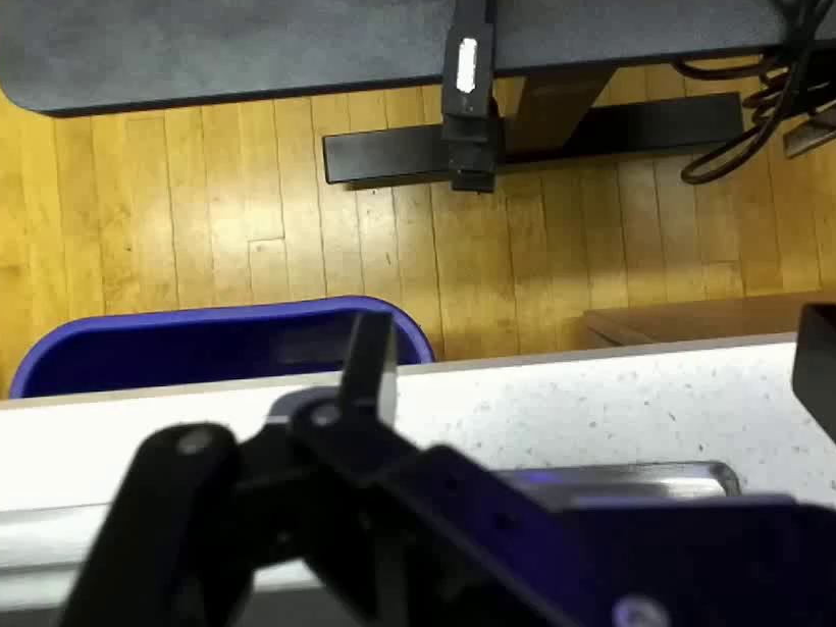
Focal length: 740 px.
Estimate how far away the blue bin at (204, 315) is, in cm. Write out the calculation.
Physical size ≈ 35.8 cm
Edges: (22, 361), (419, 327)
Size in pixels = √((419 − 22)² + (361 − 327)²) = 398 px
Distance = focal length × physical size / size in pixels = 740 × 35.8 / 398 = 66.6 cm
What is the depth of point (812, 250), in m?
1.14
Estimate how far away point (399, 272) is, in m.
1.16
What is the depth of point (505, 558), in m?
0.08
